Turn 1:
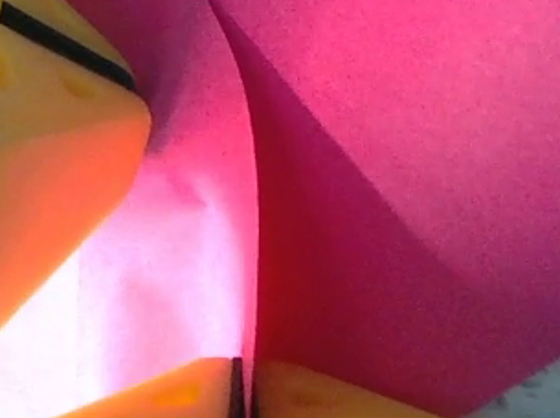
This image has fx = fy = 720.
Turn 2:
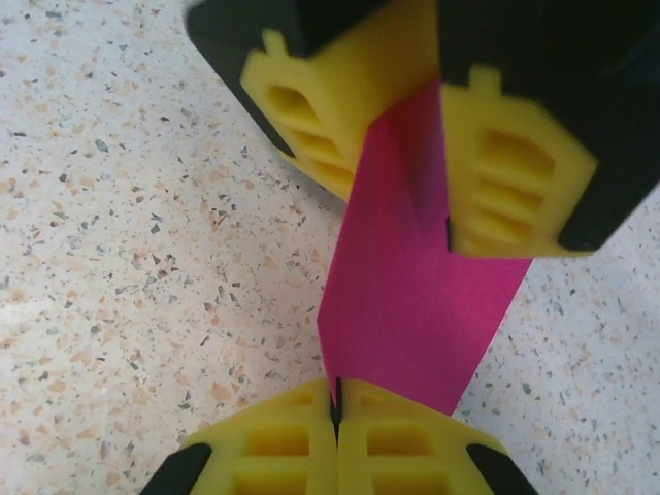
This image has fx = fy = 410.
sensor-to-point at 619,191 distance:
4.9 cm
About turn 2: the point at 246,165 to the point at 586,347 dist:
14.2 cm
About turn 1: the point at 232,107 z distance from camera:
8.7 cm
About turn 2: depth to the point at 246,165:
12.9 cm
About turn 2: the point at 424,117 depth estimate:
8.9 cm
